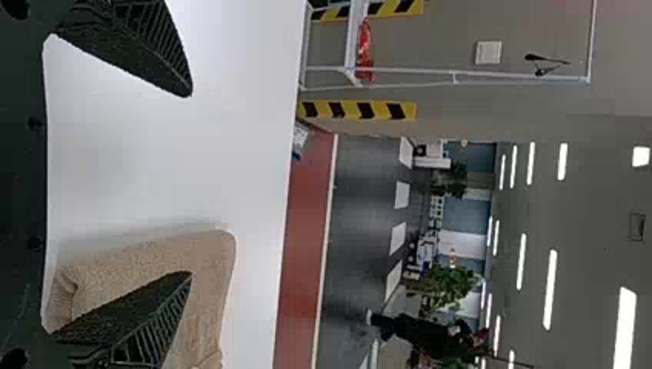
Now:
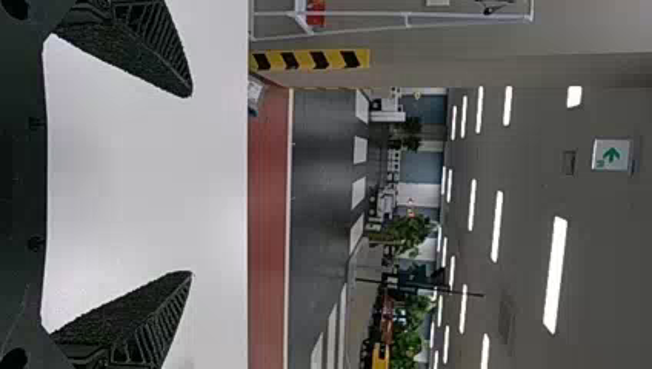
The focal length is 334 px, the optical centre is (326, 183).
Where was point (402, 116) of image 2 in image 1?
[447, 162]
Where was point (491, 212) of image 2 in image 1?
[543, 273]
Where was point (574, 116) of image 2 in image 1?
[641, 177]
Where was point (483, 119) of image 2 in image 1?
[534, 171]
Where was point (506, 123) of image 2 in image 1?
[561, 178]
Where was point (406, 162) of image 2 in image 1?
[450, 209]
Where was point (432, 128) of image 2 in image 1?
[479, 176]
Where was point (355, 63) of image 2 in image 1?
[401, 115]
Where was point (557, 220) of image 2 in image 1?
[624, 292]
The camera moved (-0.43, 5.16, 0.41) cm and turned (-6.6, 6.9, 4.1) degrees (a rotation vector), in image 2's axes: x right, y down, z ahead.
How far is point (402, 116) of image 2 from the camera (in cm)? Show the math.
Same point in image 1: (447, 162)
Lens distortion: small
With the camera's turn undone = (447, 162) rotated by (6.6, -6.9, -4.1) degrees = (402, 117)
Parallax in y = 117 − 116 = 1 px, too small to triangulate
Estimated depth ≈ 881.6 cm
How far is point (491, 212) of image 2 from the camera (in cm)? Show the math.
Same point in image 1: (543, 273)
Lens distortion: small
With the camera's turn undone = (543, 273) rotated by (6.6, -6.9, -4.1) degrees = (490, 215)
Parallax in y = 215 − 212 = 3 px, too small to triangulate
Estimated depth ≈ 642.7 cm
